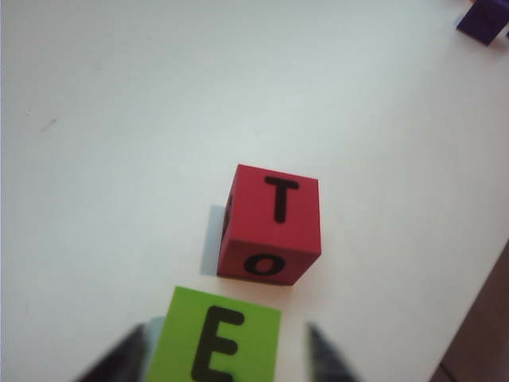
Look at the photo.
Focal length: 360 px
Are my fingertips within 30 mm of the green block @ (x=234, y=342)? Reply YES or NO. NO
